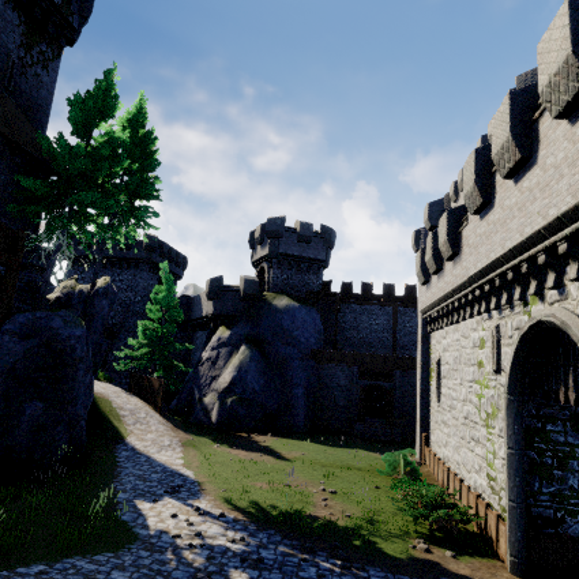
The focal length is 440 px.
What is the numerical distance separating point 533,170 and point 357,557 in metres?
11.0

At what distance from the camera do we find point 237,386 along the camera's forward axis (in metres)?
31.2

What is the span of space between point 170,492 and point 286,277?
25.1m

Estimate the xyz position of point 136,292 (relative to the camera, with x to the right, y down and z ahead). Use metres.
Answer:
(-17.22, 0.26, 48.26)

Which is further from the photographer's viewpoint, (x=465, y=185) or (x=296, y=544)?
(x=465, y=185)

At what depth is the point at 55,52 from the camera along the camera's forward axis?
87.1 ft

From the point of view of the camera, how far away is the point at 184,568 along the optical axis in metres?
10.5

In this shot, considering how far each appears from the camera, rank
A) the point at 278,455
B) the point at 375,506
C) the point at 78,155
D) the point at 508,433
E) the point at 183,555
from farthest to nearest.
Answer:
the point at 278,455
the point at 78,155
the point at 375,506
the point at 508,433
the point at 183,555

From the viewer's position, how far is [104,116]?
21.3 m

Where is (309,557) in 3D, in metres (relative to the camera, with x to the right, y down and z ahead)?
(0.50, 7.05, 11.86)

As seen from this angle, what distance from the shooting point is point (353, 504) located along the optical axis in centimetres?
1667

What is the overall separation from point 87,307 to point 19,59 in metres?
14.8

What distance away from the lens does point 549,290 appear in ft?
35.5

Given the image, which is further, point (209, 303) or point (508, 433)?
point (209, 303)

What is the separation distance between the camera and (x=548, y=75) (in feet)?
29.0

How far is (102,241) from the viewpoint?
2469 centimetres

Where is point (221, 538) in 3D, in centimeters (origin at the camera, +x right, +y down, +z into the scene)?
(-195, 697, 1249)

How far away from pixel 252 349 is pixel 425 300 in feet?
45.5

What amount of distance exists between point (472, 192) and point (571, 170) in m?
5.45

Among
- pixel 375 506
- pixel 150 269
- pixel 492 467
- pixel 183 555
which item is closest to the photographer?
pixel 183 555

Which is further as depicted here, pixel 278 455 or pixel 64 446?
pixel 278 455

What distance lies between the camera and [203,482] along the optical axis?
17590mm

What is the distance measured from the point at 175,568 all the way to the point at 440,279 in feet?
52.0
